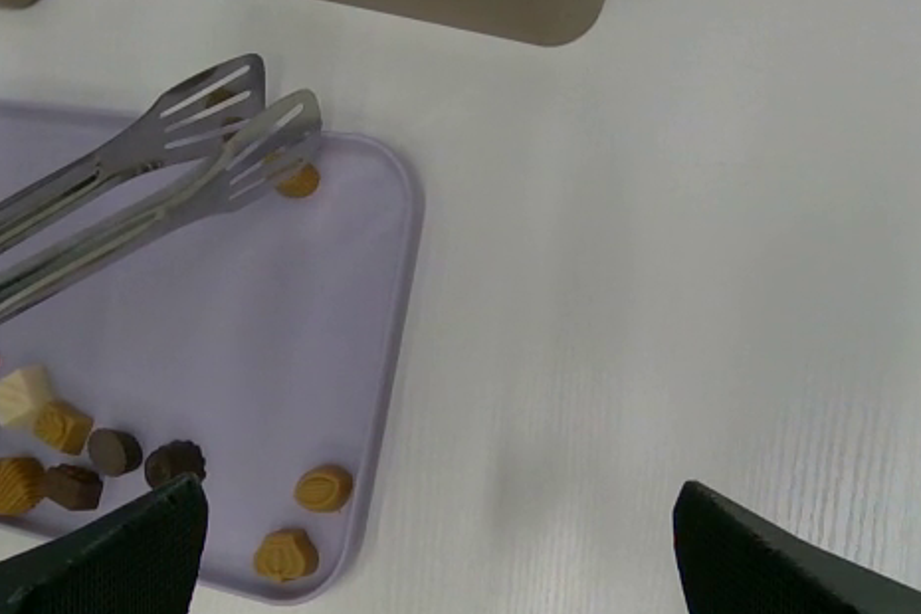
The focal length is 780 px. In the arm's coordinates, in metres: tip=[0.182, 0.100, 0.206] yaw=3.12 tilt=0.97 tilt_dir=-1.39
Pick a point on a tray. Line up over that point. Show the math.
Tray: pixel (379, 323)
Where the gripper would land: (563, 471)
Gap right in the picture: about -0.085 m
Gap up in the picture: about 0.066 m
Picture right, in the arm's axes = (cos(yaw), sin(yaw)) = (cos(3.12), sin(3.12)) = (-1.000, 0.022)
Picture up, in the arm's axes = (-sin(yaw), cos(yaw)) = (-0.022, -1.000)
Move = gap right * picture right + gap up * picture up = -0.085 * (-1.000, 0.022) + 0.066 * (-0.022, -1.000) = (0.084, -0.068) m
Target = tip + move = (0.182, 0.100) + (0.084, -0.068) = (0.266, 0.032) m
Length of the move = sqrt(0.084^2 + (-0.068)^2) = 0.108 m
Lined up already (within 0.02 m)? 0.108 >= 0.02, so no
